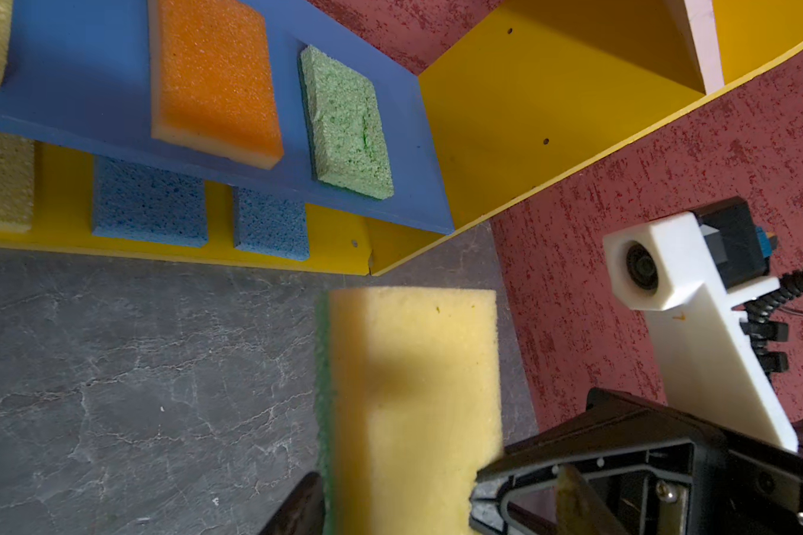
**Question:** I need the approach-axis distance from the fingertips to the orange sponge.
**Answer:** Around 209 mm to go.

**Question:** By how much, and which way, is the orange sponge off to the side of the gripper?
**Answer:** Roughly 143 mm to the left.

